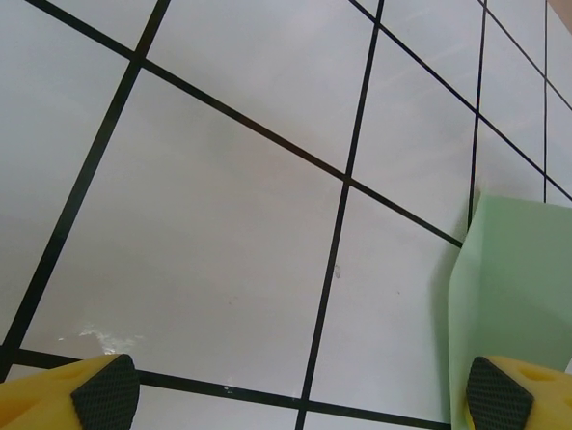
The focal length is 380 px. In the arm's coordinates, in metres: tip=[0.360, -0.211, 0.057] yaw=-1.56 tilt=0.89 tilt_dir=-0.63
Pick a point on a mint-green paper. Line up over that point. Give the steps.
Mint-green paper: pixel (529, 282)
Spot straight below the gripper: (218, 356)
Gap right in the picture: about 0.178 m
Gap up in the picture: about 0.032 m
Picture right, in the arm's axes = (cos(yaw), sin(yaw)) = (cos(-1.56), sin(-1.56)) = (0.011, -1.000)
Picture up, in the arm's axes = (-sin(yaw), cos(yaw)) = (1.000, 0.011)
Move = gap right * picture right + gap up * picture up = 0.178 * (0.011, -1.000) + 0.032 * (1.000, 0.011) = (0.034, -0.178) m
New position = tip + move = (0.360, -0.211) + (0.034, -0.178) = (0.394, -0.389) m
Distance to move = sqrt(0.034^2 + (-0.178)^2) = 0.181 m
Lined up already (within 0.02 m)? 0.181 >= 0.02, so no
